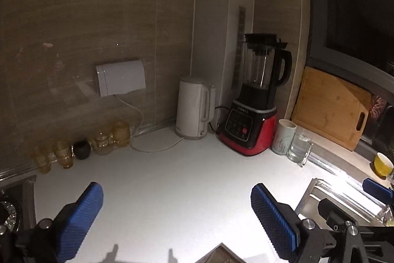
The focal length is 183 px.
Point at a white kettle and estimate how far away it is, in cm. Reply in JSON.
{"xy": [193, 108], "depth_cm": 74.2}
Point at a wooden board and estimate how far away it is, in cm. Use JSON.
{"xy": [331, 109], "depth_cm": 63.2}
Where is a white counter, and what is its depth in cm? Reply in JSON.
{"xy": [167, 210], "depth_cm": 47.5}
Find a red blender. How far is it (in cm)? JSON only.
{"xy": [254, 118], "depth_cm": 65.0}
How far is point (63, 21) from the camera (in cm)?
43.0
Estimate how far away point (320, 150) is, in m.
0.626
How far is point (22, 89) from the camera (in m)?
0.439
